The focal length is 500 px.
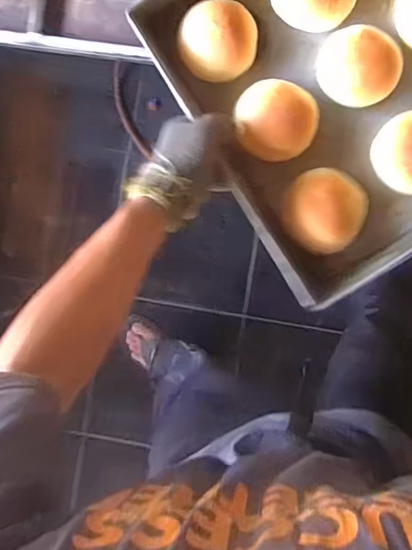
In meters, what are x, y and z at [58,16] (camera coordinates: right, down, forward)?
(-0.231, -0.410, 0.755)

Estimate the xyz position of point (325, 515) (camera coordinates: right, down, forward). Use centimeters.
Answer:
(7.1, 12.8, 31.6)

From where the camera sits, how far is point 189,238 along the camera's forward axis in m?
1.438

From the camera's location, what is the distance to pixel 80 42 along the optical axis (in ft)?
2.549

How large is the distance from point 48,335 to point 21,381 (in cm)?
5.4

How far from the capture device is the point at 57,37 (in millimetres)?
768

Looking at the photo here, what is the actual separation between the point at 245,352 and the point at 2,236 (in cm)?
101.2

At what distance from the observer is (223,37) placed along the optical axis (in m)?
0.548

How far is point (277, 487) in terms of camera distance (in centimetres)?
37.3

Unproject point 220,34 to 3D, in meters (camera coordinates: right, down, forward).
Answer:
(0.016, -0.285, 0.547)

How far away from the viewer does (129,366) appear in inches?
58.52

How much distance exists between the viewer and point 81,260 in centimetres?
48.5

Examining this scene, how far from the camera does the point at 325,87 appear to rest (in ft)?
1.867

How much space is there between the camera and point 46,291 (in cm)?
47.5

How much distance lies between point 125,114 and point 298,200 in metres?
0.956
